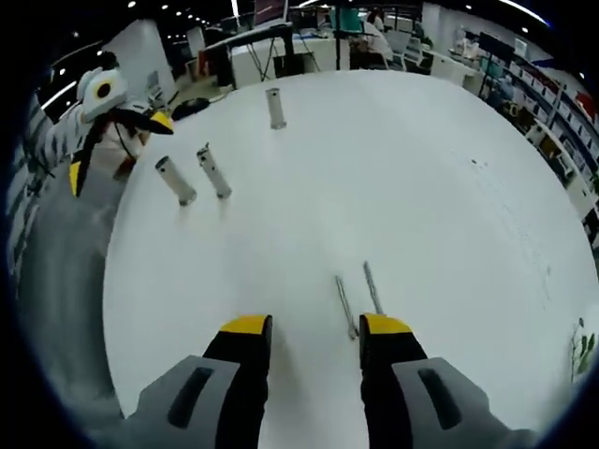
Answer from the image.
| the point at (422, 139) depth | 0.249 m |
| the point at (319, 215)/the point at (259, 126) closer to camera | The point at (319, 215) |
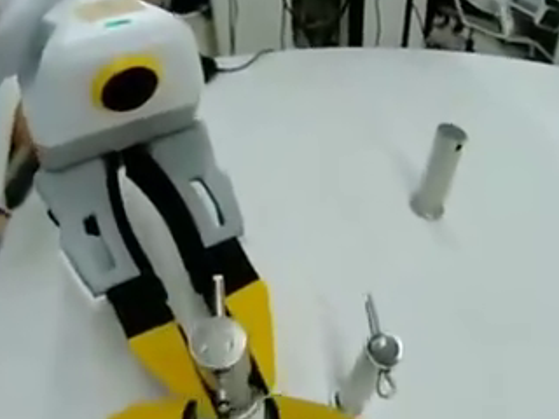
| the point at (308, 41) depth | 2.032 m |
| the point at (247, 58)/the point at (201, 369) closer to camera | The point at (201, 369) |
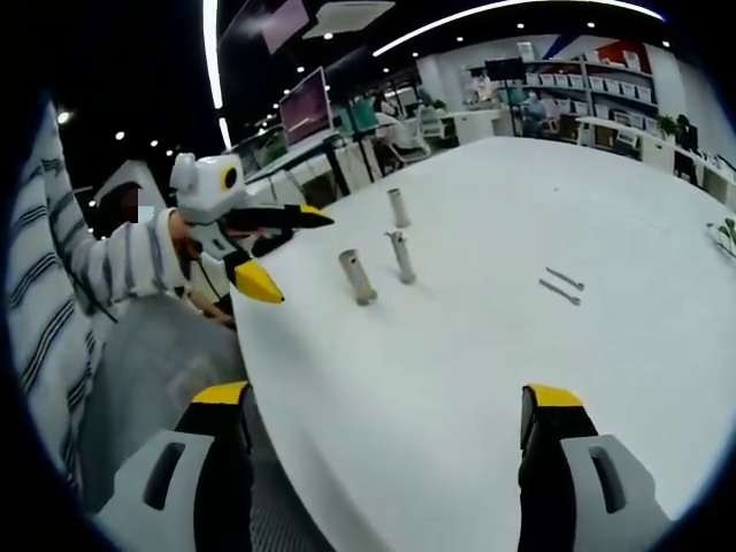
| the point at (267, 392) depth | 0.214 m |
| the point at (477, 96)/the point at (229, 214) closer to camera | The point at (229, 214) |
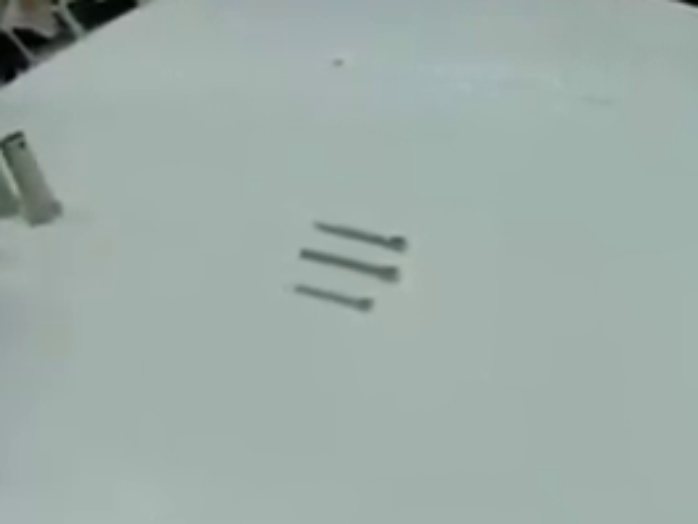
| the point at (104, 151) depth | 0.416 m |
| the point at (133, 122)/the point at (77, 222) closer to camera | The point at (77, 222) |
